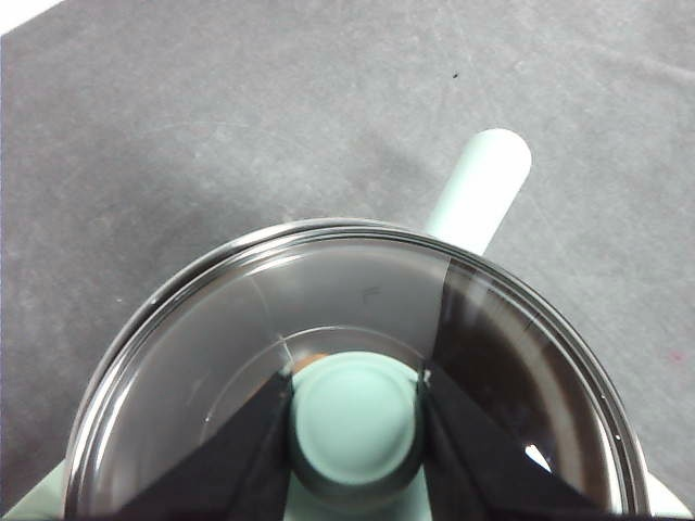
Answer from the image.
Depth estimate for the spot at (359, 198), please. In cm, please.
34.8 centimetres
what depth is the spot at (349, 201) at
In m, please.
0.347 metres
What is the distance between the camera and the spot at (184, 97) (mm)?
374 millimetres
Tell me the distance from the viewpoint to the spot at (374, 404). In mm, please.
103 millimetres
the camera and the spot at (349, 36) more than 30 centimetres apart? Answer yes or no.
yes
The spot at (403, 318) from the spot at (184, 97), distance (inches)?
11.0 inches
